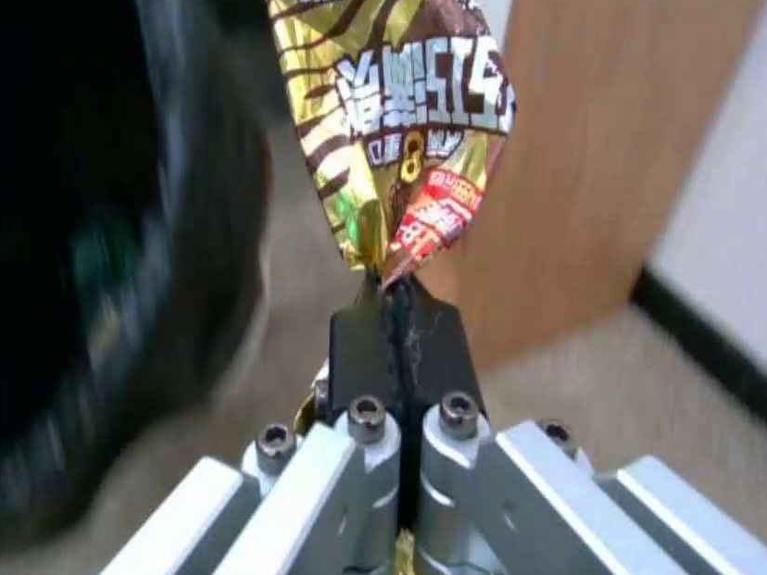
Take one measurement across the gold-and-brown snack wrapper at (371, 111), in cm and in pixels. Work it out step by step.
True size: about 5.8 cm
Endpoints: (297, 134), (505, 72)
Size in pixels = sqrt((505 - 297)^2 + (134 - 72)^2) = 217 px
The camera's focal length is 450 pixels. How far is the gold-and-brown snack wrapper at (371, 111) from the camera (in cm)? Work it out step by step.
Depth = focal length * true size / size in pixels = 450 * 5.8 / 217 = 12.0 cm
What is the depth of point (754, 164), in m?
0.500
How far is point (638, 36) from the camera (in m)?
0.422
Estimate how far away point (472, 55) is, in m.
0.120
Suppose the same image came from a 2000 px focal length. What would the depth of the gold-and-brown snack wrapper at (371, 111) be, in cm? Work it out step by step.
Depth = focal length * true size / size in pixels = 2000 * 5.8 / 217 = 53.5 cm
